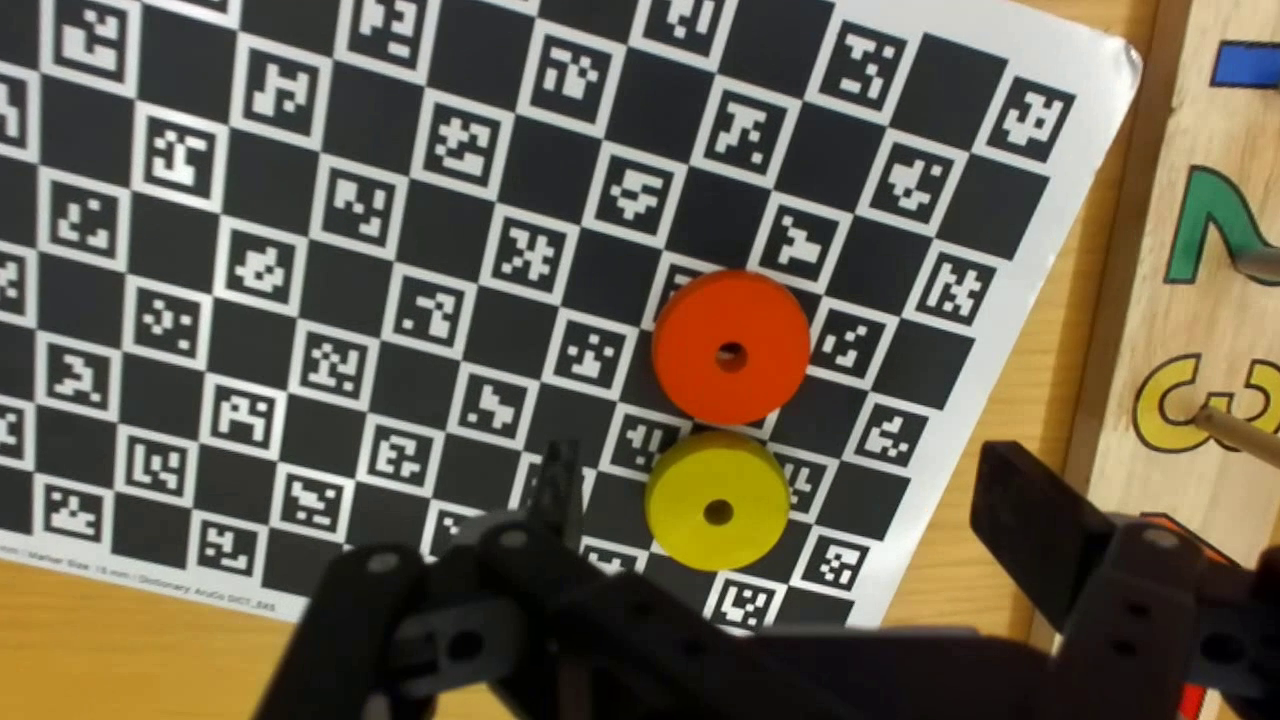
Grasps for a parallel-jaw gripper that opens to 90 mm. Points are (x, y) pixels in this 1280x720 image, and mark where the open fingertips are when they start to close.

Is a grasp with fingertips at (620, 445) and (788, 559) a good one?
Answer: Yes

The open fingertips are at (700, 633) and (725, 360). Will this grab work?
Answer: No

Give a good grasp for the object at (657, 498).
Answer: [[604, 513], [826, 471]]

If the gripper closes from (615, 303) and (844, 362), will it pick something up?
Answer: Yes

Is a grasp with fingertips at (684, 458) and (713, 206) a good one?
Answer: No

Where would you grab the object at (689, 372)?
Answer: [[615, 385], [844, 297]]

